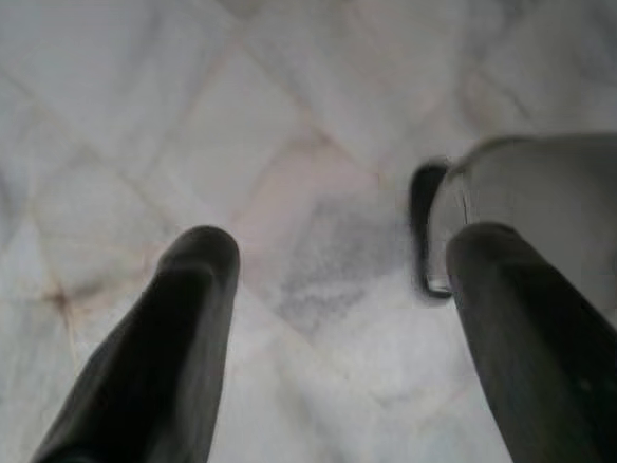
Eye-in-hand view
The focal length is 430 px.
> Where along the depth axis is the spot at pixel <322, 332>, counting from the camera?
60.8 cm.
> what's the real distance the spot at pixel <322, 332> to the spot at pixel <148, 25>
49.6 cm.
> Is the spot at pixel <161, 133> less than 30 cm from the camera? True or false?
False.
